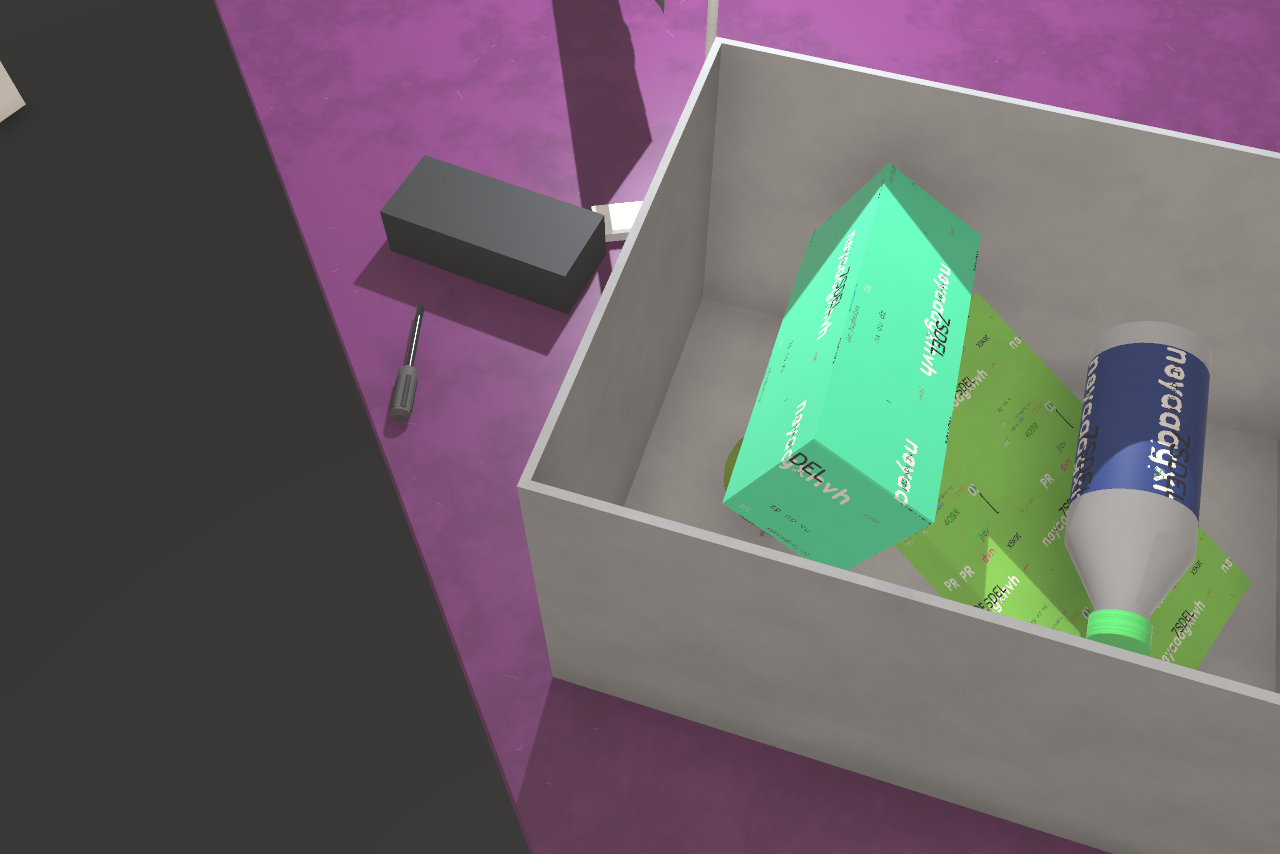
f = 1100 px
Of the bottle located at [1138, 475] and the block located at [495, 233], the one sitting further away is the block.
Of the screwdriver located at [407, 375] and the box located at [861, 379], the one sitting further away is the screwdriver.
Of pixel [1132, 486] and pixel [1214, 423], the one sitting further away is pixel [1214, 423].
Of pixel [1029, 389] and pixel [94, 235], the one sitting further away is pixel [94, 235].
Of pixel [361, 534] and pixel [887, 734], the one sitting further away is pixel [361, 534].
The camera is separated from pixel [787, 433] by 499 mm.
